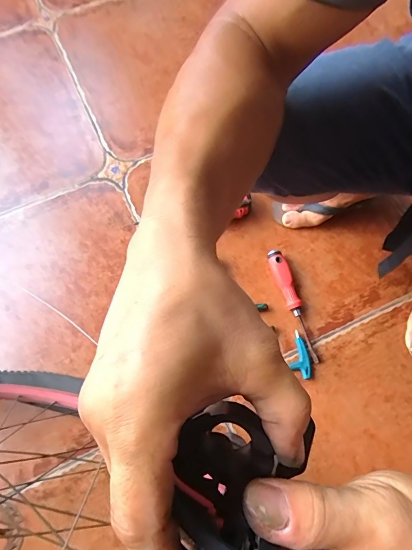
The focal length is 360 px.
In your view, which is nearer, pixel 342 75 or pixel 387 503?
pixel 387 503

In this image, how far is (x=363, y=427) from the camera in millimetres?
600

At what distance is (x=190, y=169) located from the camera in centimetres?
18.6

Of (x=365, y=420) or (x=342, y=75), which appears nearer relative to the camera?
(x=342, y=75)

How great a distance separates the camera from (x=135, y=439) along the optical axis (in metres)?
0.12

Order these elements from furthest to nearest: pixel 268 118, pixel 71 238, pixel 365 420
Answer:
pixel 71 238 → pixel 365 420 → pixel 268 118

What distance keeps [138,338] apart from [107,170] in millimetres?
663

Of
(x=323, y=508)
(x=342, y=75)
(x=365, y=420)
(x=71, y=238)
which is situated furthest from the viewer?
(x=71, y=238)

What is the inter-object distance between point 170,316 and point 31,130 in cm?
76.8

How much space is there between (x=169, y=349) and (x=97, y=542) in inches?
23.08

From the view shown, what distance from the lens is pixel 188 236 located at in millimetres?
161

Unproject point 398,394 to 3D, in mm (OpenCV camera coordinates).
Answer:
(328, 204, 614)

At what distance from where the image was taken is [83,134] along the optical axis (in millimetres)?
779

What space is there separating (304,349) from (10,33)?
3.089 feet

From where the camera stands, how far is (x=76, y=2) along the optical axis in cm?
85.5

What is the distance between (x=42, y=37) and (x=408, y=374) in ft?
3.41

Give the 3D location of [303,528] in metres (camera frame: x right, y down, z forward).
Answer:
(0.038, 0.099, 0.141)

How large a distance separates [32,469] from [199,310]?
0.60 meters

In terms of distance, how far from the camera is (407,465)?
577mm

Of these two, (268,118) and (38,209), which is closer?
(268,118)

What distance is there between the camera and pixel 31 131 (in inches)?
29.25

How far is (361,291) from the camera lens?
666mm

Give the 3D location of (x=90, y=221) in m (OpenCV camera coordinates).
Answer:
(-0.231, -0.106, 0.708)
